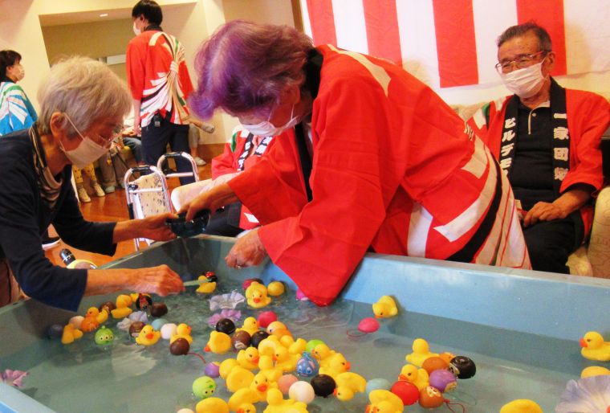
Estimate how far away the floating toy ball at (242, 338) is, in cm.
137.6
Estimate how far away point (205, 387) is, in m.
1.168
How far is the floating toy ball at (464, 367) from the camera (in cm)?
110.8
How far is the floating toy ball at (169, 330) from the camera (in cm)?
147.6
